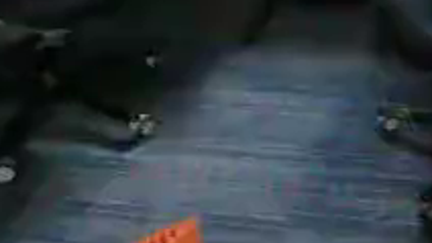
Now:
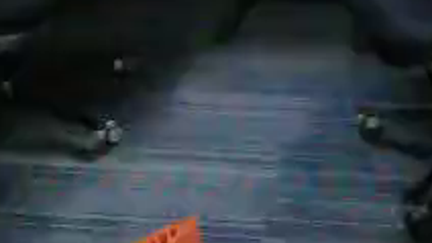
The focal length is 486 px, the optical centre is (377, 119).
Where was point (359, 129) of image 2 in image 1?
[379, 130]
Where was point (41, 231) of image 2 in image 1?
[78, 216]
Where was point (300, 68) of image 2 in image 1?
[323, 70]
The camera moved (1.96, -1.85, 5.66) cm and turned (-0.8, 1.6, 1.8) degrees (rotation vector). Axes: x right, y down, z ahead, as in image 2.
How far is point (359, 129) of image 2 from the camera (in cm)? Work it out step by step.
In image 1: (379, 130)
Lens distortion: small
With the camera's turn undone = (379, 130) rotated by (0.8, -1.6, -1.8) degrees = (366, 123)
Disparity in x = 366 − 359 = 7 px, too small to triangulate
Depth ≈ 150.0 cm
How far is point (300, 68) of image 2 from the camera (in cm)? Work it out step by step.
In image 1: (323, 70)
Lens distortion: small
With the camera's turn undone = (323, 70) rotated by (0.8, -1.6, -1.8) degrees = (307, 65)
Disparity in x = 307 − 300 = 7 px, too small to triangulate
Depth ≈ 175.3 cm
